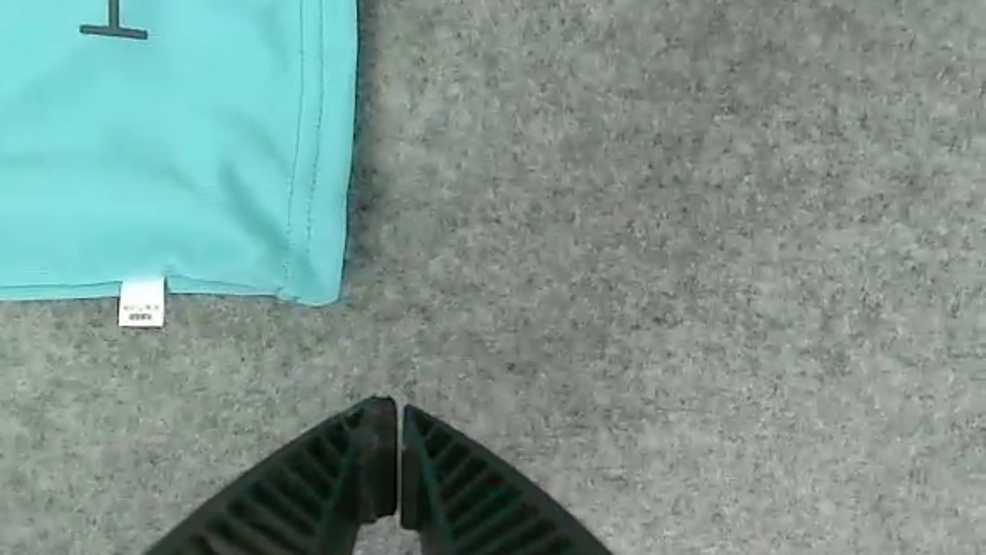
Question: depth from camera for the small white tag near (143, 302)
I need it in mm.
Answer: ~252 mm

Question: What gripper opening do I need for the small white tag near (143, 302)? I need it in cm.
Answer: ~1.4 cm

